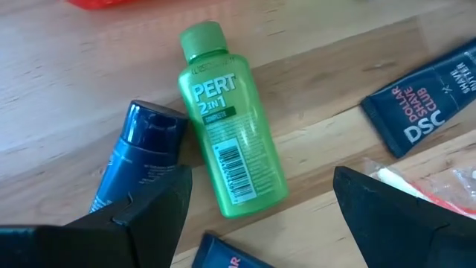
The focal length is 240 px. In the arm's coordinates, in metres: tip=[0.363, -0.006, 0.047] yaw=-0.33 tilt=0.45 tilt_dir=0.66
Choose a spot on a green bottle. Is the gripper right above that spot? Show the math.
Green bottle: pixel (231, 134)
Going straight down, the gripper lands at: (256, 176)
Gap right in the picture ≈ -0.012 m
Gap up in the picture ≈ 0.020 m
Picture right, in the arm's axes = (cos(yaw), sin(yaw)) = (cos(-0.33), sin(-0.33)) = (0.946, -0.324)
Picture up, in the arm's axes = (-sin(yaw), cos(yaw)) = (0.324, 0.946)
Move = gap right · picture right + gap up · picture up = -0.012 · (0.946, -0.324) + 0.020 · (0.324, 0.946) = (-0.005, 0.023) m
Goal = tip + move = (0.363, -0.006) + (-0.005, 0.023) = (0.358, 0.017) m
Length of the move = √((-0.005)² + 0.023²) = 0.024 m
Lined up (within 0.02 m)? 0.024 ≥ 0.02, so no
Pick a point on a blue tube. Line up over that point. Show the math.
Blue tube: pixel (137, 152)
Going straight down, the gripper lands at: (256, 176)
Gap right in the picture ≈ -0.054 m
Gap up in the picture ≈ 0.011 m
Picture right, in the arm's axes = (cos(yaw), sin(yaw)) = (cos(-0.33), sin(-0.33)) = (0.946, -0.324)
Picture up, in the arm's axes = (-sin(yaw), cos(yaw)) = (0.324, 0.946)
Move = gap right · picture right + gap up · picture up = -0.054 · (0.946, -0.324) + 0.011 · (0.324, 0.946) = (-0.048, 0.028) m
Goal = tip + move = (0.363, -0.006) + (-0.048, 0.028) = (0.315, 0.022) m
Length of the move = √((-0.048)² + 0.028²) = 0.056 m
Already lined up (within 0.02 m)? 0.056 ≥ 0.02, so no
